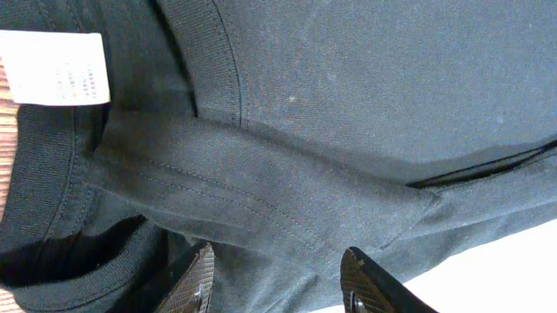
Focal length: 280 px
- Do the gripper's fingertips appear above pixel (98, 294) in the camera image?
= yes
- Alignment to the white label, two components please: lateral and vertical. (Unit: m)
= left 0.085 / up 0.056
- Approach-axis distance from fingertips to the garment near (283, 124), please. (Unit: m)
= 0.066
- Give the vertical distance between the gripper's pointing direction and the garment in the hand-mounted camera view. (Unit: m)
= up 0.024
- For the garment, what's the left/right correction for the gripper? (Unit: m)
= right 0.003
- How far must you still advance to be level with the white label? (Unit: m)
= 0.040
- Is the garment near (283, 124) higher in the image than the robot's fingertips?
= yes
